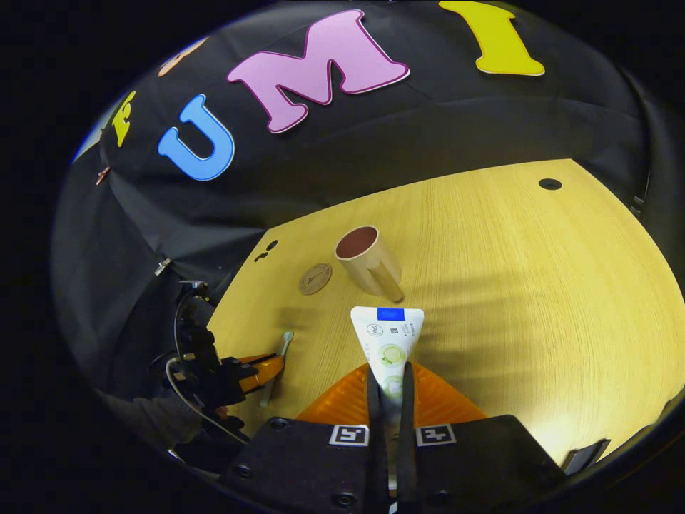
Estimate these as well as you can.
1. What's the 3D distance the toothpaste at 389,341 to the toothbrush at 287,337?
[A] 17 cm
[B] 34 cm
B
2. Between the toothbrush at 287,337 and the spot at pixel 216,260, which is further from where the shot was taken?
[A] the spot at pixel 216,260
[B] the toothbrush at 287,337
A
3. I want the depth gap: how far behind the desktop at 559,300 is the coaster at 315,278?
[A] 16 cm
[B] 33 cm
[C] 8 cm
B
4. Tell me the distance from the camera to the toothpaste at 389,341.
[A] 28 cm
[B] 13 cm
B
5. What's the distance from my viewpoint to the spot at pixel 467,114?
[A] 156 cm
[B] 74 cm
[C] 35 cm
C
